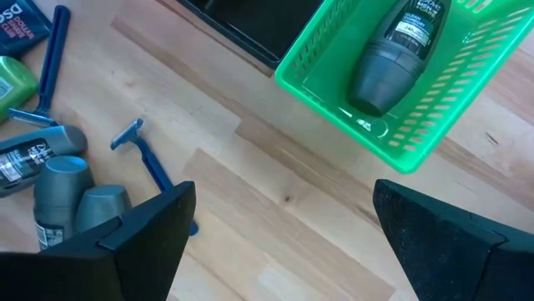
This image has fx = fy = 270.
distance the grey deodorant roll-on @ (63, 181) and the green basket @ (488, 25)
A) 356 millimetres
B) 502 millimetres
A) 356 millimetres
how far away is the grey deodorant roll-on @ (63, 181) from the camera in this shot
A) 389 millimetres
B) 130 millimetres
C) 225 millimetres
C) 225 millimetres
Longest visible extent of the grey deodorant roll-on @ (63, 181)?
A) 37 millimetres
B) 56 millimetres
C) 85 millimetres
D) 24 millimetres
C) 85 millimetres
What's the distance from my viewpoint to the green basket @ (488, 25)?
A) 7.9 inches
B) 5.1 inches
A) 7.9 inches
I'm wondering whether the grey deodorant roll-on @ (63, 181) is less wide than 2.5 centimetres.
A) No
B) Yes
A) No
